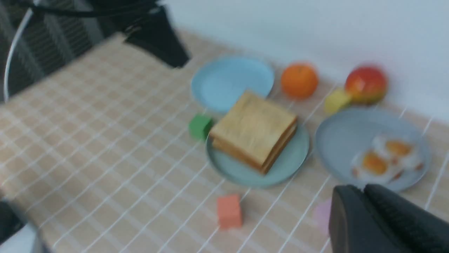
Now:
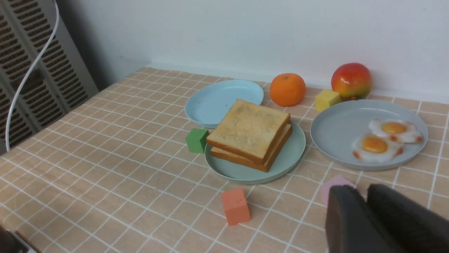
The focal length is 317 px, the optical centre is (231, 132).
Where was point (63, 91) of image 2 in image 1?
[65, 32]
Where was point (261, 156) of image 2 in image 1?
[262, 161]
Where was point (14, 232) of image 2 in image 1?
[13, 199]
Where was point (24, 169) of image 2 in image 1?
[23, 127]
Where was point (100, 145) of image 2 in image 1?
[102, 111]
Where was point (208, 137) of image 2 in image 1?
[211, 130]
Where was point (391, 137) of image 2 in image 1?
[392, 159]
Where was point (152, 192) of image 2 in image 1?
[150, 178]
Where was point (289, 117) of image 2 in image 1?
[295, 120]
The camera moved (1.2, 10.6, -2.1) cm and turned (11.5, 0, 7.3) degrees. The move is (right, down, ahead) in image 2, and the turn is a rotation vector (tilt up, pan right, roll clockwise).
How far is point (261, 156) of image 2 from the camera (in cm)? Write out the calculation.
In image 1: (262, 161)
Lens distortion: small
Corrected for the turn = (262, 161) rotated by (-11.5, 0, -7.3) degrees = (271, 223)
Disparity in y = 223 − 156 = 67 px
Pixels from centre = 223 − 132 = 91 px
Depth = (focal length × move down − pixels from centre × move ahead) / disparity = (317 × 10.6 − 91 × (-2.1)) / 67 = (3360.2 − (-191.1)) / 67 = 3551.3 / 67 = 53.0 cm
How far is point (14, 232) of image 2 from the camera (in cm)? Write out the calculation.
In image 1: (13, 199)
Lens distortion: small
Corrected for the turn = (13, 199) rotated by (-11.5, 0, -7.3) degrees = (12, 300)
Disparity in y = 300 − 232 = 68 px
Pixels from centre = 300 − 132 = 168 px
Depth = (focal length × move down − pixels from centre × move ahead) / disparity = (317 × 10.6 − 168 × (-2.1)) / 68 = (3360.2 − (-352.8)) / 68 = 3713 / 68 = 54.6 cm
